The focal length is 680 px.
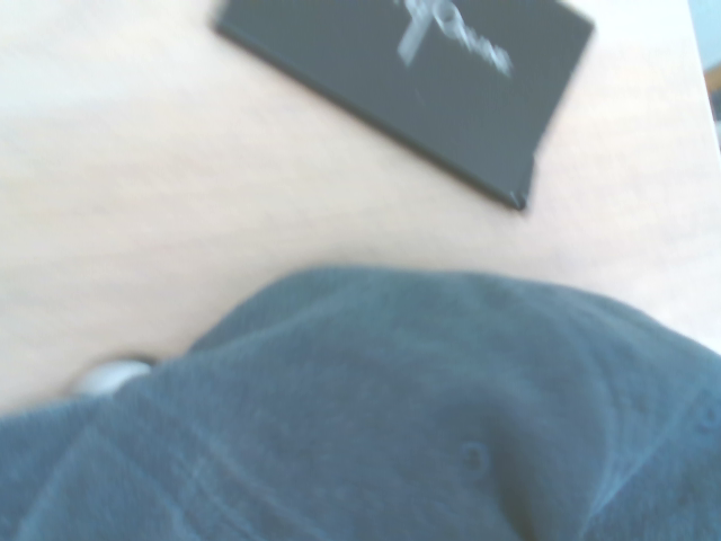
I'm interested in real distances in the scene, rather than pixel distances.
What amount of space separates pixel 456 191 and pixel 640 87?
7.4 cm

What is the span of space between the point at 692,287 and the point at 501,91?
92 mm

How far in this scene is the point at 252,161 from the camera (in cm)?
20.7

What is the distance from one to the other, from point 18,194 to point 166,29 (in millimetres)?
64

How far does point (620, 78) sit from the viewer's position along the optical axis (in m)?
0.230

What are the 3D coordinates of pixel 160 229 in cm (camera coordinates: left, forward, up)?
(5.9, 20.2, 1.0)

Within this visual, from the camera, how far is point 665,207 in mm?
230

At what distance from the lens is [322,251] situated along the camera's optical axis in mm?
209

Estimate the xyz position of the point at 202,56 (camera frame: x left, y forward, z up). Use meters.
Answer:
(0.048, 0.206, 0.062)

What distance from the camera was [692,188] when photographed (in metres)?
0.233

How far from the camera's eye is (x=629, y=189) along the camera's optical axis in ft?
0.747

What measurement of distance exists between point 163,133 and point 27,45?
0.044m

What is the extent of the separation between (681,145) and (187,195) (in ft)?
0.536

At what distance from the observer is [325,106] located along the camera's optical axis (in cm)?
21.2

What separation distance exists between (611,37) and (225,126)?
13.1 cm

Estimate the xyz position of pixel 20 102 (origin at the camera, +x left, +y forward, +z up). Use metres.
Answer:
(0.097, 0.196, 0.046)

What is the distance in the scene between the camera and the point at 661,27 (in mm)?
235

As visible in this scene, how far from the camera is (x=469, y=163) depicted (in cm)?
21.3
